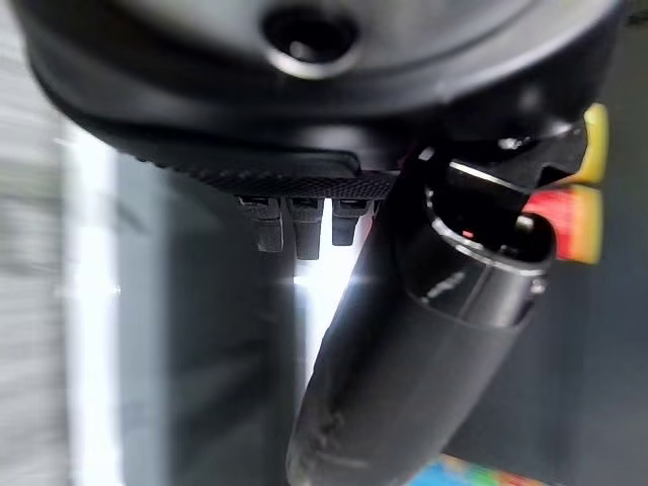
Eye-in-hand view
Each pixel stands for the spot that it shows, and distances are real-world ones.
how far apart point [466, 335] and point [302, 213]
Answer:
The distance is about 0.077 meters.
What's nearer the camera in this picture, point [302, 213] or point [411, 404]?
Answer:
Point [411, 404] is nearer.
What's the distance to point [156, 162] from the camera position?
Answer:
0.072 meters from the camera.
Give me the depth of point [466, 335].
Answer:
The depth is 0.076 meters.
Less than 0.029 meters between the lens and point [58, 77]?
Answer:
no
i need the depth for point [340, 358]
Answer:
Its depth is about 0.097 meters.
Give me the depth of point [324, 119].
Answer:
The camera is 0.056 meters from point [324, 119].
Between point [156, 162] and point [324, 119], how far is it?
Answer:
The distance is about 0.043 meters.
